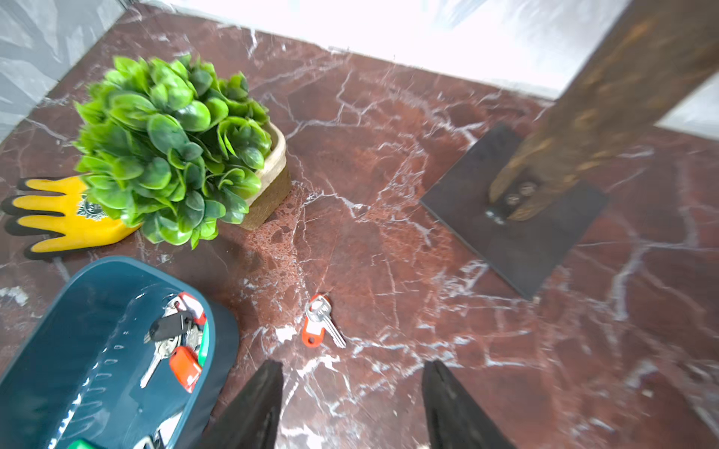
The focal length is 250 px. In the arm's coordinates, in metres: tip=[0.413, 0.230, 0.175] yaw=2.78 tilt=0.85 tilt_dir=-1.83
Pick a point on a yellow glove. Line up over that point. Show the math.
Yellow glove: at (76, 220)
Going straight down, the gripper lands at: (371, 349)
Error right in the picture ~ -0.351 m
Error up in the picture ~ 0.126 m
Picture right, in the arm's axes = (cos(yaw), sin(yaw)) = (cos(2.78), sin(2.78)) = (-0.935, 0.354)
Picture up, in the arm's axes = (-sin(yaw), cos(yaw)) = (-0.354, -0.935)
Move = error right * picture right + error up * picture up = -0.351 * (-0.935, 0.354) + 0.126 * (-0.354, -0.935) = (0.284, -0.242) m
New position = tip + move = (0.413, 0.230) + (0.284, -0.242) = (0.697, -0.012) m
Length of the move = sqrt(0.284**2 + (-0.242)**2) = 0.373 m
Already lined up (within 0.02 m)? 0.373 >= 0.02, so no
